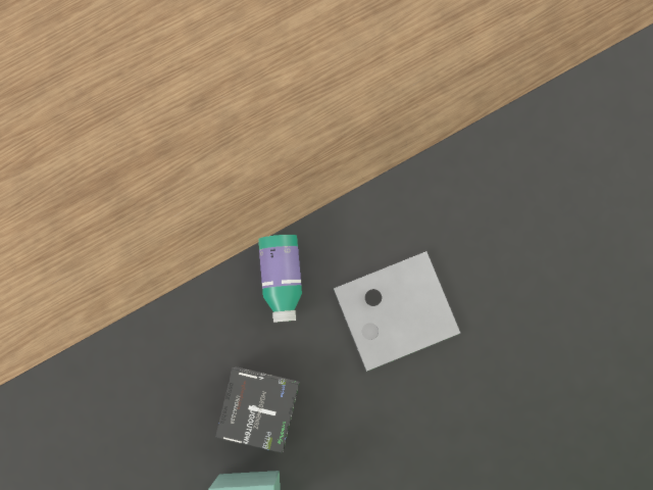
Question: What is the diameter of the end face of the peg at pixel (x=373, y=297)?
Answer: 23 mm

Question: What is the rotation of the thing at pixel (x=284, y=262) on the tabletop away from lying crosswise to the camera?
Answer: 85°

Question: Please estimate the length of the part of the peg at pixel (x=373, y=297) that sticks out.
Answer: 9 mm

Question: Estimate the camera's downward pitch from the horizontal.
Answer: 84°

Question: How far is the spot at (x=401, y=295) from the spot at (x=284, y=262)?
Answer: 166 mm

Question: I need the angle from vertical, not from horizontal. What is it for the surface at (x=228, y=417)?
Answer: 90°

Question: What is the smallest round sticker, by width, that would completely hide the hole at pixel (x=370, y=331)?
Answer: 23 mm

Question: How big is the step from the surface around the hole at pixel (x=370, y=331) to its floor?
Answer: 7 mm

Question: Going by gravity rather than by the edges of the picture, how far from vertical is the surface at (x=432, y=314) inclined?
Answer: 90°

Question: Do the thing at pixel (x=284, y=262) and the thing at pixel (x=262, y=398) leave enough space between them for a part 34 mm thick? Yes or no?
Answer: yes

